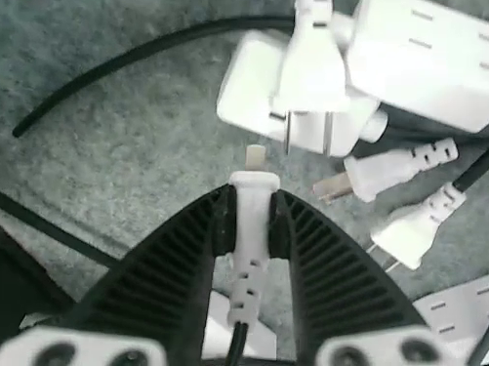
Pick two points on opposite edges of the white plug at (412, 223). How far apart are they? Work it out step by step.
Physical span ≈ 3.2 cm
Edges: (390, 255), (434, 192)
Apparent span = √((434 − 390)² + (255 − 192)²) = 77 px
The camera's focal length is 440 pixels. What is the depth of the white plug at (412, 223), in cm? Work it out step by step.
Depth = focal length × physical span / apparent span = 440 × 3.2 / 77 = 18.3 cm
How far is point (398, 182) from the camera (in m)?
0.17
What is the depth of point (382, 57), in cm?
12.5
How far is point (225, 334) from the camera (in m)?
0.21
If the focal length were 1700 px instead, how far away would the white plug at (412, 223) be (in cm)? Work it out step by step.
Depth = focal length × physical span / apparent span = 1700 × 3.2 / 77 = 70.6 cm
